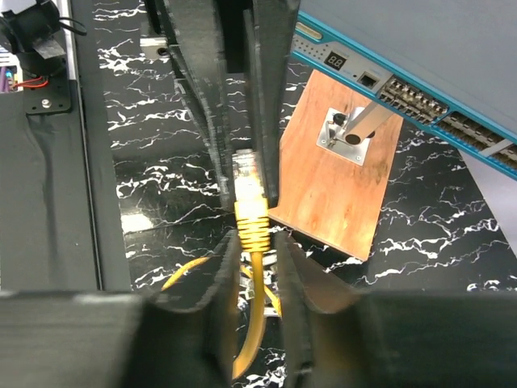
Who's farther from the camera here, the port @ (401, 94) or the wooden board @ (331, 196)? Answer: the wooden board
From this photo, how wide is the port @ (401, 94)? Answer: 2.5 cm
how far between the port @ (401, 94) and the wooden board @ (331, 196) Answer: 30.3 cm
